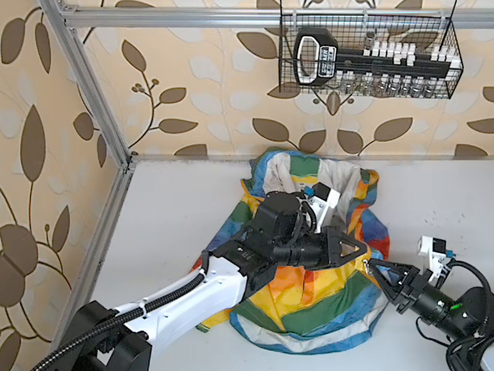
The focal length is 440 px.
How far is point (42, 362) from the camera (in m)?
0.406
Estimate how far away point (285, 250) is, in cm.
69.1
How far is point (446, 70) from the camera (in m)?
0.848
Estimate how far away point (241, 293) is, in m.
0.606
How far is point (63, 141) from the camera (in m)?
1.002
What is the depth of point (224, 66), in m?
1.036
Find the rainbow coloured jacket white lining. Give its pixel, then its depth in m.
(338, 308), 0.924 m
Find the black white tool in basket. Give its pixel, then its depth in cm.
(317, 57), 84.4 cm
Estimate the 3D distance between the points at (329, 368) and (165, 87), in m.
0.766
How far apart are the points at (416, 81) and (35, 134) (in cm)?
78.1
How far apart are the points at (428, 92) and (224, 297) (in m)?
0.599
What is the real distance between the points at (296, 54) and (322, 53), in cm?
4.9
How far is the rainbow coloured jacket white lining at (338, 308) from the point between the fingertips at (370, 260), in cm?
18.3
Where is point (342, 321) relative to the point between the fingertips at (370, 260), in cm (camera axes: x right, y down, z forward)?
-4.1, 14.1, 11.2
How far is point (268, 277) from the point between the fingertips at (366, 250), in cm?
21.3
